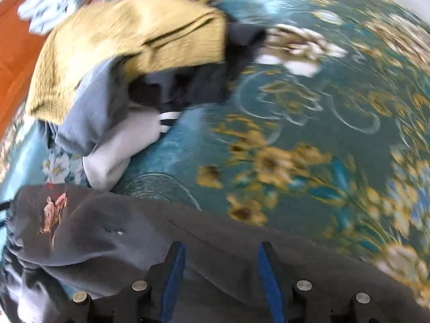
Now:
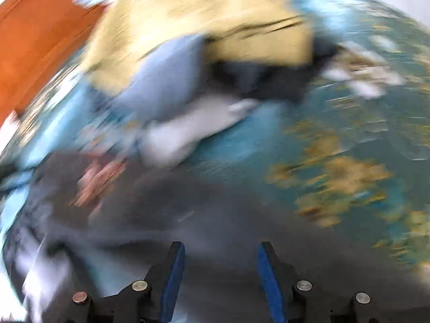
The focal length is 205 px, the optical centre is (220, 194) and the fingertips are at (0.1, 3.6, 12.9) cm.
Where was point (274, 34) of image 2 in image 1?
[187, 38]
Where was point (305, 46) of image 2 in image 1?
[216, 43]
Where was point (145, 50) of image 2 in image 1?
[75, 81]
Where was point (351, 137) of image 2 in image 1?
[286, 122]
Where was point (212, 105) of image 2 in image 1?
[137, 121]
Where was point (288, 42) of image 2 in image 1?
[199, 42]
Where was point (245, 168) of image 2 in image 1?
[175, 175]
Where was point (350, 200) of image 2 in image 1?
[287, 190]
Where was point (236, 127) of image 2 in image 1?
[166, 136]
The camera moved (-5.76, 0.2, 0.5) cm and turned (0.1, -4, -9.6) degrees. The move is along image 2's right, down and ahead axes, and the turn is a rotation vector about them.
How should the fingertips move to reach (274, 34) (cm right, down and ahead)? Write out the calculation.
In image 1: (187, 38)
Lens distortion: too large to triangulate
Estimated depth ~ 18.8 cm
Right of the camera ~ 6.7 cm
Down from the camera ~ -19.6 cm
From the fingertips = (right, down, depth) - fingertips = (6.7, -19.6, 18.8) - (0.1, 3.6, 12.9) = (6.6, -23.2, 5.9) cm
Between the fingers? no
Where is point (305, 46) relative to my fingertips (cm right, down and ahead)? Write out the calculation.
In image 1: (216, 43)
Lens distortion: too large to triangulate
Estimated depth ~ 19.2 cm
Right of the camera ~ 10.8 cm
Down from the camera ~ -18.7 cm
From the fingertips = (right, down, depth) - fingertips = (10.8, -18.7, 19.2) - (0.1, 3.6, 12.9) = (10.7, -22.3, 6.3) cm
Between the fingers? no
